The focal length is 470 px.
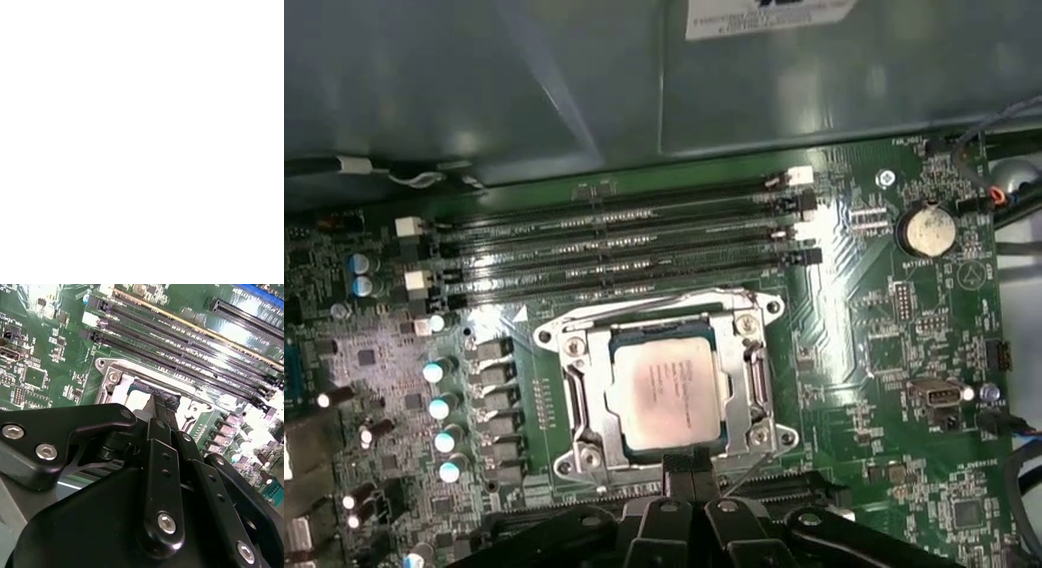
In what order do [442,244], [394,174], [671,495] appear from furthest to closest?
[442,244]
[394,174]
[671,495]

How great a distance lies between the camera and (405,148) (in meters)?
0.143

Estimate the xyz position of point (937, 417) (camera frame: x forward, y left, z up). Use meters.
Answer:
(0.196, -0.117, -0.054)

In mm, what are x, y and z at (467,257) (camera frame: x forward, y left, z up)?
(188, 77, 13)

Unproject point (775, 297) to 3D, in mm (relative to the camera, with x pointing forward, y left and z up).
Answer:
(192, -47, -4)

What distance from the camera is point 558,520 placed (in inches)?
4.07

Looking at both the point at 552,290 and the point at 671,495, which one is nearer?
the point at 671,495

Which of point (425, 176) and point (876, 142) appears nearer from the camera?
point (425, 176)

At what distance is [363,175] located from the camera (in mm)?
155

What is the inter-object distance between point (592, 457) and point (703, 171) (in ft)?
0.409

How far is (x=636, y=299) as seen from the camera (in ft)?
0.628

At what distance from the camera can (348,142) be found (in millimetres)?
130

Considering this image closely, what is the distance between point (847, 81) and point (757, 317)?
94mm

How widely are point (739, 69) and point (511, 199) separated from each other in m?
0.115

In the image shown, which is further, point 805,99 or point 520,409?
point 520,409

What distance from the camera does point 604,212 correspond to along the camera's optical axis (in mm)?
189

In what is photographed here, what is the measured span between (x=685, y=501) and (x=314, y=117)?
0.129 meters

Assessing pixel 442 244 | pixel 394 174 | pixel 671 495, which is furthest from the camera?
pixel 442 244

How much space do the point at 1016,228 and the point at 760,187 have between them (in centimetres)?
12.2

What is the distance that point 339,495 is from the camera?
0.195 metres

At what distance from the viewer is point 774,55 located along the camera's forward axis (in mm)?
100

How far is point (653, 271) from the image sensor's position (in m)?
0.190

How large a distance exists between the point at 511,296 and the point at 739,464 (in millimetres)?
117
